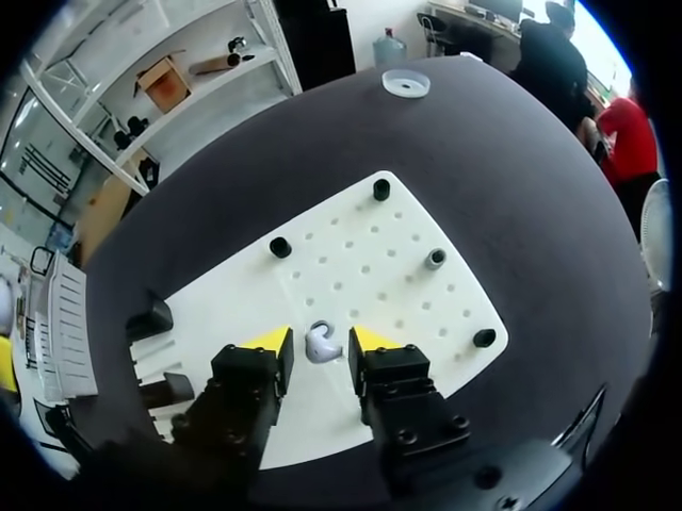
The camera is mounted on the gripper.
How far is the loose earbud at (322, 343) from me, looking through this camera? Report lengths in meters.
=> Measured from the camera, the loose earbud at (322, 343) is 0.097 meters away.
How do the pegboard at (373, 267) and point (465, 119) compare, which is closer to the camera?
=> In the comparison between the pegboard at (373, 267) and point (465, 119), the closer to the camera is the pegboard at (373, 267).
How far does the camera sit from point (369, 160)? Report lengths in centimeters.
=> The z-distance from the camera to point (369, 160) is 18.1 centimeters.
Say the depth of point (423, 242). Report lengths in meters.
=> From the viewpoint of this photo, point (423, 242) is 0.140 meters away.
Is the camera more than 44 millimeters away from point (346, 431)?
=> yep
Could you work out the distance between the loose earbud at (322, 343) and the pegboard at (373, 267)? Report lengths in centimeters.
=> The pegboard at (373, 267) lies at a distance from the loose earbud at (322, 343) of about 6.2 centimeters.
